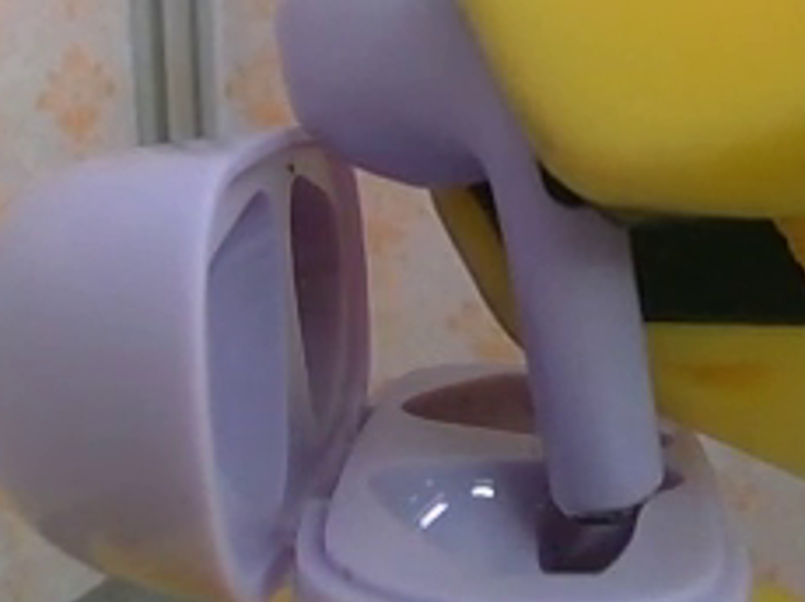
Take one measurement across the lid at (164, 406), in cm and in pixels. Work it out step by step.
Actual size ≈ 2.3 cm
Edge pixels: (164, 148), (164, 586)
Size in pixels = 586 − 148 = 438 px
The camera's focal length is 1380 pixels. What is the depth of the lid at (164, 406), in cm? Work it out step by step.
Depth = focal length × actual size ÷ size in pixels = 1380 × 2.3 ÷ 438 = 7.2 cm
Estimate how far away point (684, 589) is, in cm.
6.0
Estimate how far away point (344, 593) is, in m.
0.060
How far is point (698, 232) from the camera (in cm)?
7.3
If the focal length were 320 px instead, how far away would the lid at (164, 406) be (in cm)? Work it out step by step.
Depth = focal length × actual size ÷ size in pixels = 320 × 2.3 ÷ 438 = 1.7 cm
